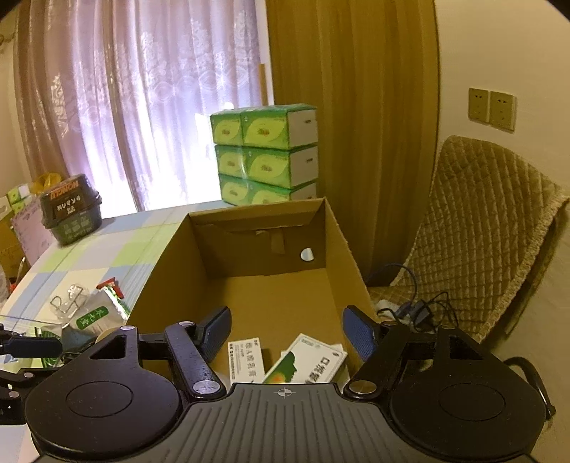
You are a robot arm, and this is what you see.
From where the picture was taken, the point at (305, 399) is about 2.1 inches away.
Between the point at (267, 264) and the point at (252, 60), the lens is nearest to the point at (267, 264).
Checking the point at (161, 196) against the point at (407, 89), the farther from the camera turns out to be the point at (161, 196).
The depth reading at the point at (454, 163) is 22.0 inches.
